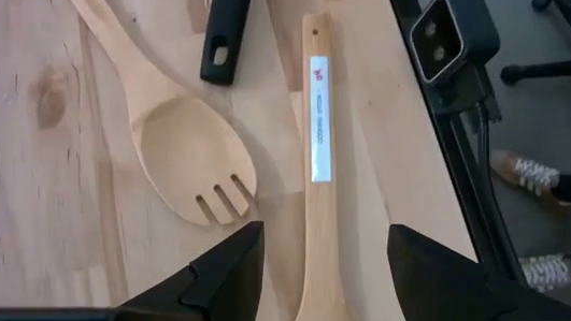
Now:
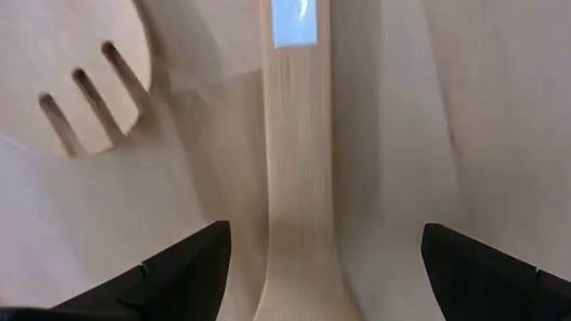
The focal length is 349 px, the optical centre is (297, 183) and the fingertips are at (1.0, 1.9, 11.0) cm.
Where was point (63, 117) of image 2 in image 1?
[208, 206]
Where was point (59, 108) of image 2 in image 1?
[205, 202]
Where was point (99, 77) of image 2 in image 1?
[228, 189]
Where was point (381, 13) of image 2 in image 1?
[356, 170]
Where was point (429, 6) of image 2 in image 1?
[377, 169]
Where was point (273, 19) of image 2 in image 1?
[312, 168]
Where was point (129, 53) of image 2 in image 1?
[245, 179]
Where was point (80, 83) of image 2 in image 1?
[217, 191]
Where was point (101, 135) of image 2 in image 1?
[228, 215]
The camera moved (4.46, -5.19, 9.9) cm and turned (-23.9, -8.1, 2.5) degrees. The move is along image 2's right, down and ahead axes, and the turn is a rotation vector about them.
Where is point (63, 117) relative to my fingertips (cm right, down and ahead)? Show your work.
Match in image 1: (208, 206)
Lens distortion: small
With the camera's turn undone = (208, 206) rotated by (23.9, 8.1, -2.5) degrees = (254, 59)
Shift in x = 254 - 63 = 191 px
Pixels from centre = 254 - 297 = -43 px
Depth = (focal length × move right - pixels from centre × move ahead) / shift = (349 × 4.46 - (-43) × 9.9) / 191 = (1556.54 - (-425.7)) / 191 = 1982.24 / 191 = 10.4 cm
Right of the camera = (x - centre x) × depth / focal length = (63 - 297) × 10.4 / 349 = -7.0 cm
Down from the camera = (y - centre y) × depth / focal length = (117 - 183) × 10.4 / 349 = -2.0 cm
From the fingertips = (right, down, depth) - fingertips = (-7.0, -2.0, 10.4) - (1.0, 1.9, 11.0) = (-8.0, -3.9, -0.6) cm
Between the fingers? no
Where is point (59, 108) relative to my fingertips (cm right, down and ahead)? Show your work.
Match in image 1: (205, 202)
Lens distortion: small
With the camera's turn undone = (205, 202) rotated by (23.9, 8.1, -2.5) degrees = (250, 55)
Shift in x = 250 - 59 = 191 px
Pixels from centre = 250 - 297 = -47 px
Depth = (focal length × move right - pixels from centre × move ahead) / shift = (349 × 4.46 - (-47) × 9.9) / 191 = (1556.54 - (-465.3)) / 191 = 2021.84 / 191 = 10.6 cm
Right of the camera = (x - centre x) × depth / focal length = (59 - 297) × 10.6 / 349 = -7.2 cm
Down from the camera = (y - centre y) × depth / focal length = (108 - 183) × 10.6 / 349 = -2.3 cm
From the fingertips = (right, down, depth) - fingertips = (-7.2, -2.3, 10.6) - (1.0, 1.9, 11.0) = (-8.2, -4.2, -0.4) cm
Between the fingers? no
